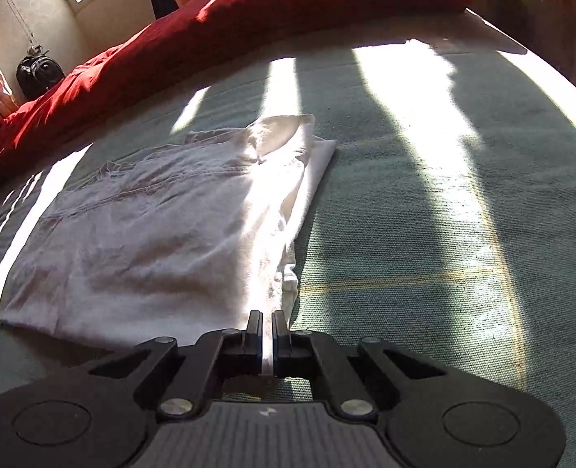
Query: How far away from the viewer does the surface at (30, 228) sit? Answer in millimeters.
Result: 449 millimeters.
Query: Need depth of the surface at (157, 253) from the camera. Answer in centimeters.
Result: 25.6 centimeters.
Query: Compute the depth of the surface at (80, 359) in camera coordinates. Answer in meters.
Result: 0.215 meters.
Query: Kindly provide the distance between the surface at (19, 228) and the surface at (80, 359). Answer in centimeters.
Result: 48.6 centimeters.
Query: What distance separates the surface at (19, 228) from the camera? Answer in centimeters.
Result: 47.5 centimeters.
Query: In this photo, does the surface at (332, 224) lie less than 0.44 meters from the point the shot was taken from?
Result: Yep.
